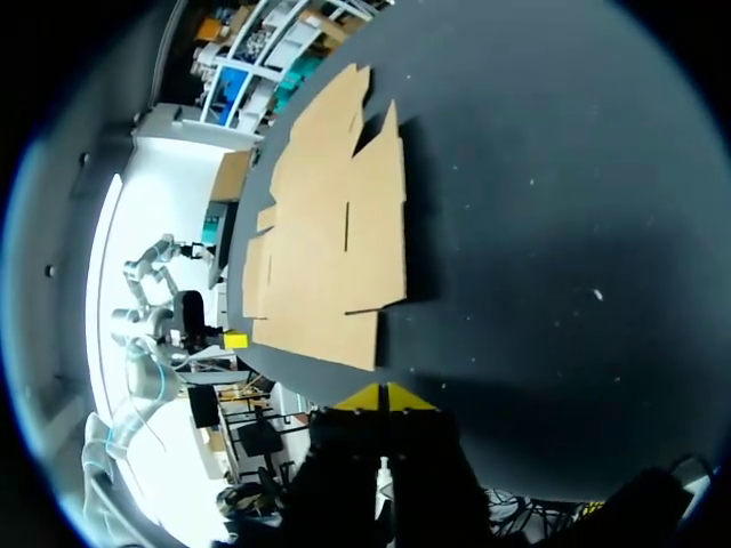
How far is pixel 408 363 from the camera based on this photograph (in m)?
0.14

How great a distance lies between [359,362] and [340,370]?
3.6 centimetres

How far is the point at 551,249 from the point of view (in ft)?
0.27

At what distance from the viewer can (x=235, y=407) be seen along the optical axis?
6.465 feet

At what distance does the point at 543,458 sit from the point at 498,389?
0.04m

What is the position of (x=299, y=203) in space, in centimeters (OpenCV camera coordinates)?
(-10.2, -11.0, 26.8)

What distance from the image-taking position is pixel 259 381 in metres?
1.51

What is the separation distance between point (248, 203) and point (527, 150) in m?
0.67

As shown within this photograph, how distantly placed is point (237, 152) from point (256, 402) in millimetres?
2599

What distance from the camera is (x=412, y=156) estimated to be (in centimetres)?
14.3

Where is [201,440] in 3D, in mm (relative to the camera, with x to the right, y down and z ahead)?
(-2290, 1859, 1935)

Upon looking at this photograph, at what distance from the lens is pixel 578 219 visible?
0.07 meters

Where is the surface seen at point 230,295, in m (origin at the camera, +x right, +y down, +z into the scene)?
(-0.459, 0.006, 0.616)

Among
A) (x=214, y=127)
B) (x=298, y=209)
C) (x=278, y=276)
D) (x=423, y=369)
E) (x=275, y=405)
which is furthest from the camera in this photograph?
(x=214, y=127)

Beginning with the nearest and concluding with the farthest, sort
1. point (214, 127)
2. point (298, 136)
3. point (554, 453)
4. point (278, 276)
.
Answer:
point (554, 453), point (278, 276), point (298, 136), point (214, 127)

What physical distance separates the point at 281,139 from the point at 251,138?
11.262ft

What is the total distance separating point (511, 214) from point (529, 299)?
4.1cm

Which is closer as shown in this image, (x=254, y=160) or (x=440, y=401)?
(x=440, y=401)

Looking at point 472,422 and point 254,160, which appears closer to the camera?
point 472,422

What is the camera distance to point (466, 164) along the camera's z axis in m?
0.11

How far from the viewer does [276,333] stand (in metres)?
0.28

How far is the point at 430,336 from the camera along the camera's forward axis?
127 mm

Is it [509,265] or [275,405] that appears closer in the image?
[509,265]
